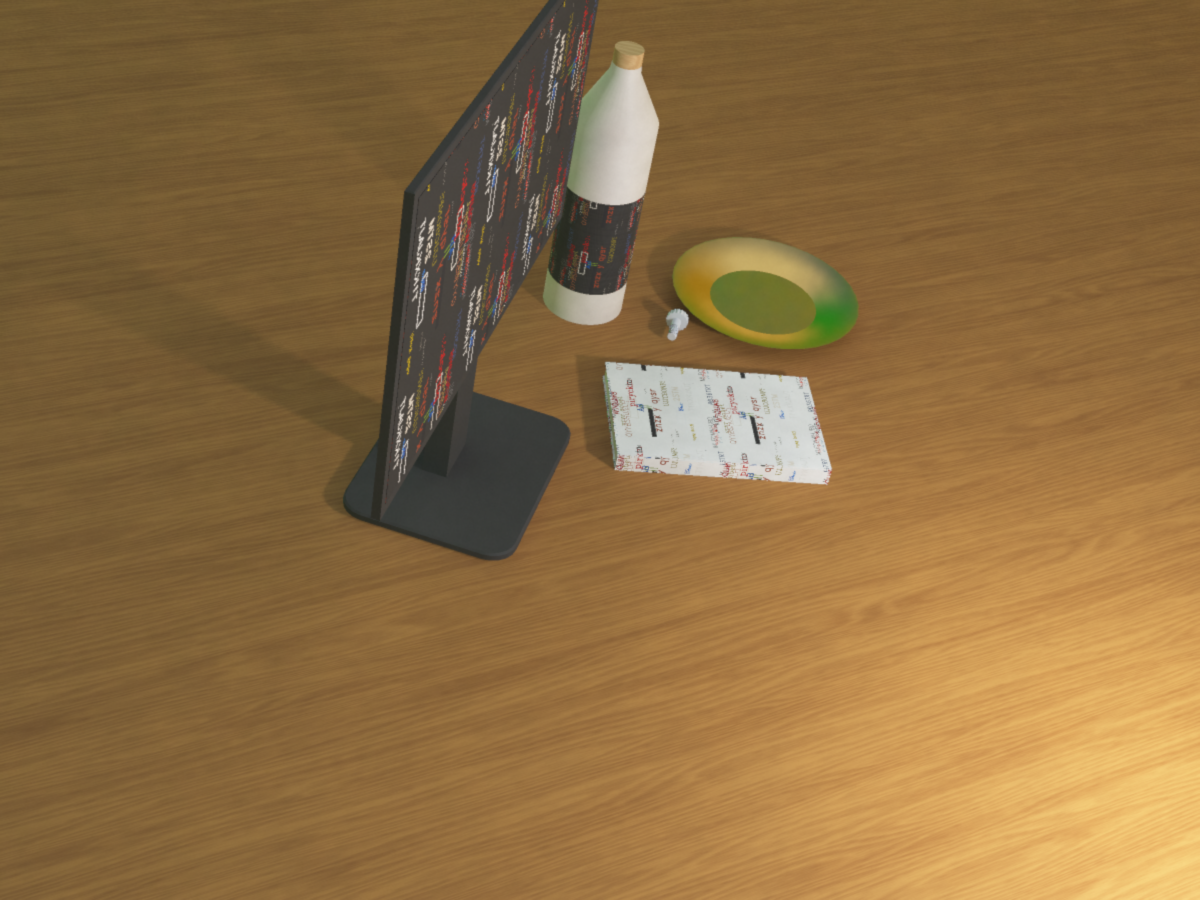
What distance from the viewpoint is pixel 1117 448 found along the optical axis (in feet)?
6.221

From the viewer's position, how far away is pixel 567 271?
1.878m

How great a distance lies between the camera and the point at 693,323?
194.8cm

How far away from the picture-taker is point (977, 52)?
8.490 ft

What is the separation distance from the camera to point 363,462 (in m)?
1.672

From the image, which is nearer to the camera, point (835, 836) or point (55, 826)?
point (55, 826)

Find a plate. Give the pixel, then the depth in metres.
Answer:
(765, 293), 2.008 metres

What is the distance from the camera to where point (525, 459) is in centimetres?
171.1

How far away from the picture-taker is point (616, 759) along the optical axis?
145.5 cm

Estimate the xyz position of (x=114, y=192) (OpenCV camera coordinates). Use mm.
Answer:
(-542, -288, 1962)

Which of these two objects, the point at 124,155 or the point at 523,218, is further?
the point at 124,155

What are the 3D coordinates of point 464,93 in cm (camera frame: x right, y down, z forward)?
(-17.4, -45.8, 225.5)

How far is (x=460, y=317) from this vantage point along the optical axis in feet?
4.835

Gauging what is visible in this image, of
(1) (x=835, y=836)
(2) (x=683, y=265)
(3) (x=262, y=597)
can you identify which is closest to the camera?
(1) (x=835, y=836)

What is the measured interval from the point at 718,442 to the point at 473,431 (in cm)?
24.6

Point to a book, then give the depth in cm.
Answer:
[714, 424], 178.6 cm

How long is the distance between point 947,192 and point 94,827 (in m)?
1.393

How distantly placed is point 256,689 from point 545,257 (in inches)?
28.52

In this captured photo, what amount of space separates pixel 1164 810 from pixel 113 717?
886mm
